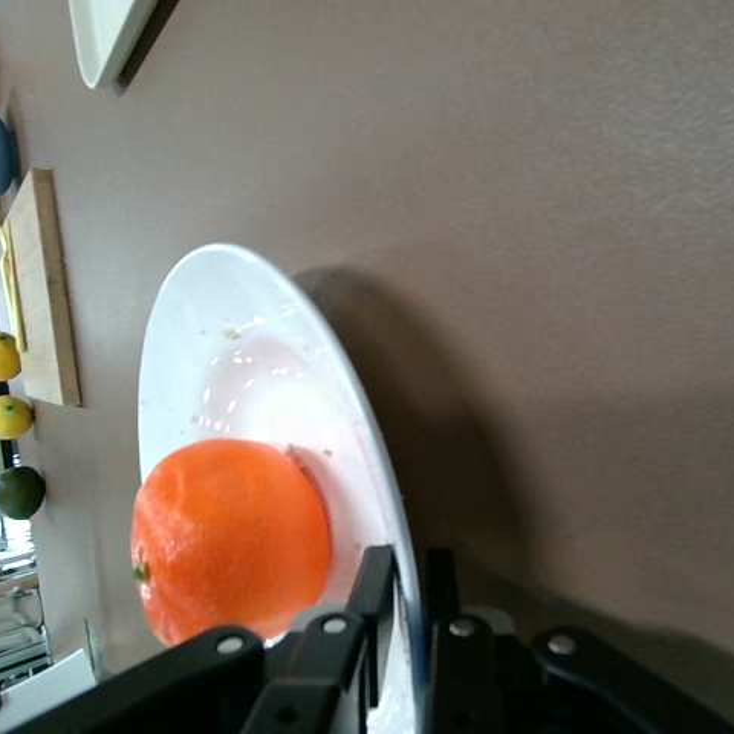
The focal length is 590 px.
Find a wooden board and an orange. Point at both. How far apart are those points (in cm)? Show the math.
Wooden board: at (49, 378), depth: about 67.0 cm
Orange: at (230, 534), depth: about 17.9 cm
Offset in the image plane: about 39.5 cm
Depth offset = 67.0 - 17.9 = 49.1 cm
Distance = sqrt(offset in the image plane^2 + depth offset^2) = sqrt(39.5^2 + 49.1^2) = 63.0 cm
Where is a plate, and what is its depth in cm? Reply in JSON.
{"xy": [243, 360], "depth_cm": 23.4}
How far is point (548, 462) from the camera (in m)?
0.14
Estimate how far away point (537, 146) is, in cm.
13.5
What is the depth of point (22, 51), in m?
0.62
